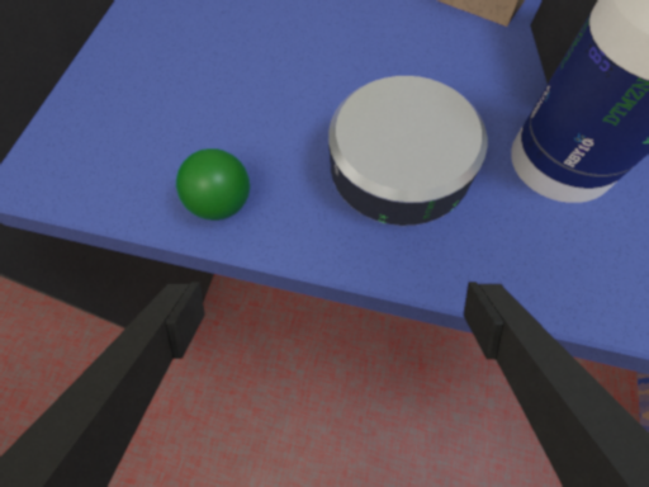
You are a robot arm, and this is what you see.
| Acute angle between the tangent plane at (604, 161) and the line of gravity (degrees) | 0 |
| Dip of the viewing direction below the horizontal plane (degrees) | 66 |
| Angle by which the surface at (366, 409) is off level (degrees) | 0 |
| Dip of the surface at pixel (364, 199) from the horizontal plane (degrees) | 90 |
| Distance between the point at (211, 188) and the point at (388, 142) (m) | 0.095 |
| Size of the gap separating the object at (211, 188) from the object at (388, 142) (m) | 0.047 |
